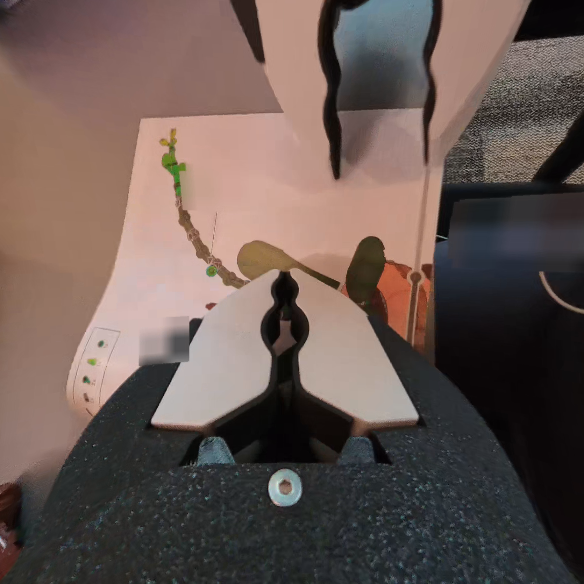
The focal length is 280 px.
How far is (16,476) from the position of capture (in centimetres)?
17.3

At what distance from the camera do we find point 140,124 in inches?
6.88

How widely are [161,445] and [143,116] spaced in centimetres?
19.5

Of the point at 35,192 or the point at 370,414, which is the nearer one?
the point at 370,414

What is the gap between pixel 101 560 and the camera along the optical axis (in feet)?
0.136

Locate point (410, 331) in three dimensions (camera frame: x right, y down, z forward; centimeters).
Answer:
(5.5, 1.9, 13.3)

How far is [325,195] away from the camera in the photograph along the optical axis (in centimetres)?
14.7

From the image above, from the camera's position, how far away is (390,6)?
0.147m

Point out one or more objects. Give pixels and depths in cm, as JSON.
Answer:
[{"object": "orange round form", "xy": [400, 289], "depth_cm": 13.5}, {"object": "darker green oval leaf", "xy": [366, 264], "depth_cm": 14.0}, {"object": "white printed sheet", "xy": [277, 191], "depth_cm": 15.2}]

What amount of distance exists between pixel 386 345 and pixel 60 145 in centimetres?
24.1

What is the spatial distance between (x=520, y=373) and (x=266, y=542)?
10.25 inches

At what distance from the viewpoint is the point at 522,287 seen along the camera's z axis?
228mm

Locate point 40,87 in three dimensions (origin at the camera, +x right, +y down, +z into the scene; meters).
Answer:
(-0.177, -0.145, 0.195)

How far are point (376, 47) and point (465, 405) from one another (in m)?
0.173

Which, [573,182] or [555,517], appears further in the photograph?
[573,182]

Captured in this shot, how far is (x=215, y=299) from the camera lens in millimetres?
155

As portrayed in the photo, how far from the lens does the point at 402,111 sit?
14.2 cm

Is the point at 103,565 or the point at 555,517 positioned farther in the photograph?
the point at 555,517
